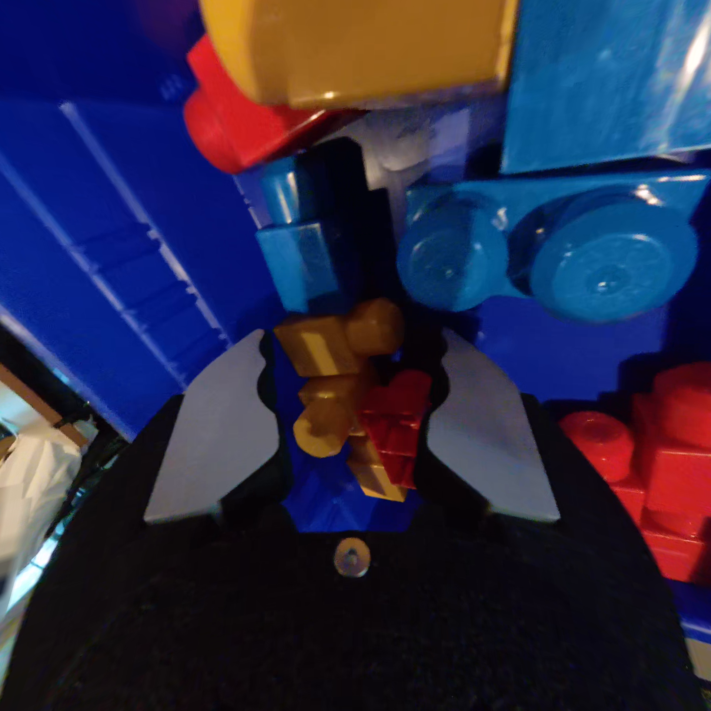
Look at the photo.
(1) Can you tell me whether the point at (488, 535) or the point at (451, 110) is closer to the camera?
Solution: The point at (488, 535).
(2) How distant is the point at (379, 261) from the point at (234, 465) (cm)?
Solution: 10.6 cm.
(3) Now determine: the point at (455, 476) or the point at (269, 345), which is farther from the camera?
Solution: The point at (269, 345).
